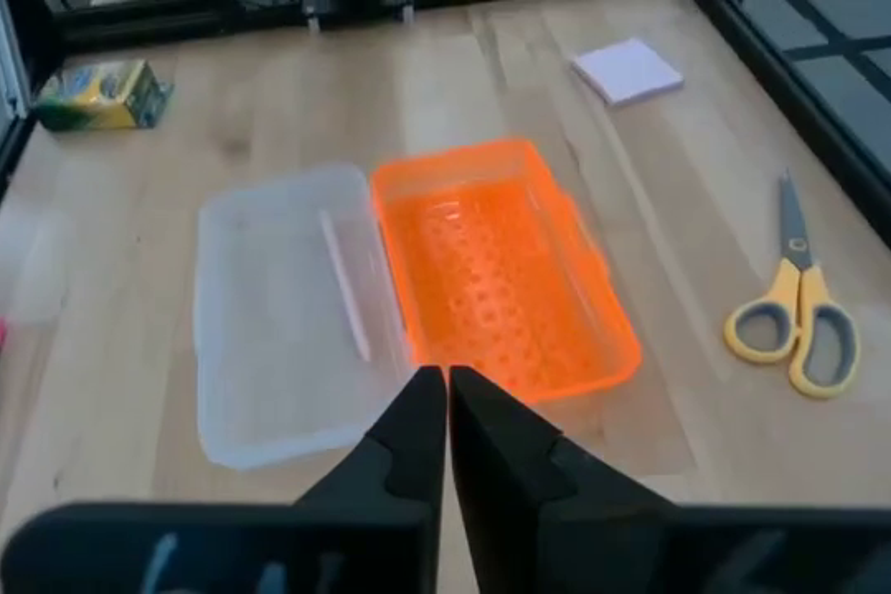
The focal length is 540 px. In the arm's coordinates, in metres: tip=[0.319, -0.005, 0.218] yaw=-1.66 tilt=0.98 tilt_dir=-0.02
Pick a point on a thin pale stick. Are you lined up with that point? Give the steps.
Thin pale stick: at (345, 284)
Going straight down, the gripper lands at: (447, 569)
Gap right in the image ≈ -0.066 m
Gap up in the image ≈ 0.193 m
Image right, in the arm's axes = (cos(yaw), sin(yaw)) = (cos(-1.66), sin(-1.66)) = (-0.089, -0.996)
Image up, in the arm's axes = (-sin(yaw), cos(yaw)) = (0.996, -0.089)
Move = gap right × image right + gap up × image up = -0.066 × (-0.089, -0.996) + 0.193 × (0.996, -0.089) = (0.198, 0.049) m
Target = tip + move = (0.319, -0.005) + (0.198, 0.049) = (0.517, 0.044) m
Length of the move = √(0.198² + 0.049²) = 0.204 m
Lined up (within 0.02 m)? 0.204 ≥ 0.02, so no
